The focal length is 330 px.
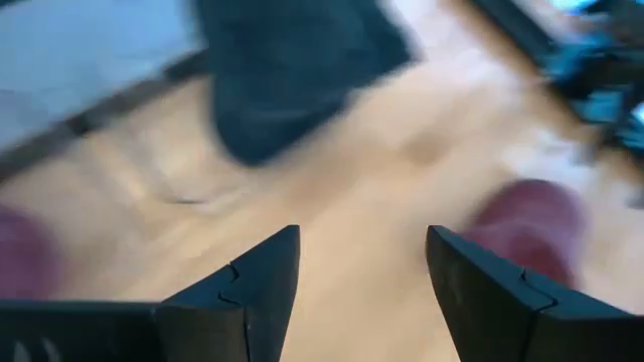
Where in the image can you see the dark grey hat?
(292, 69)

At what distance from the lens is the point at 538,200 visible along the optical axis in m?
0.412

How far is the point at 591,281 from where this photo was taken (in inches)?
17.16

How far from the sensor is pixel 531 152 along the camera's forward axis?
19.12 inches

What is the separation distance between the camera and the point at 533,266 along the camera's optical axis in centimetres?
37.6

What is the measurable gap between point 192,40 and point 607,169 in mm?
638

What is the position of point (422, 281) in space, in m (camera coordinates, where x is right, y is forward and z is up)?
(0.116, 0.391, -0.116)

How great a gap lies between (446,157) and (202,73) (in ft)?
1.126

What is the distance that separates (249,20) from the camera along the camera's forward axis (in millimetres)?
278

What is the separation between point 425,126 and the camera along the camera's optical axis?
0.461 m

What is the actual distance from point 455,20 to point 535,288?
59.0 cm

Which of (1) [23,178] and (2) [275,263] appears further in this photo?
(1) [23,178]

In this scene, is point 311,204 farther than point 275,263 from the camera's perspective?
Yes

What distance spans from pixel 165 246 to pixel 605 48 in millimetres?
674

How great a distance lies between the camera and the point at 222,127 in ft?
1.247

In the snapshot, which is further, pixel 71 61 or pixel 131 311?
pixel 71 61

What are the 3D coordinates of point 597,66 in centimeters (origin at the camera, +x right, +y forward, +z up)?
(41.7, 49.5, 18.0)

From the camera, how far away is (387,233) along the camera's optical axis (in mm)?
400
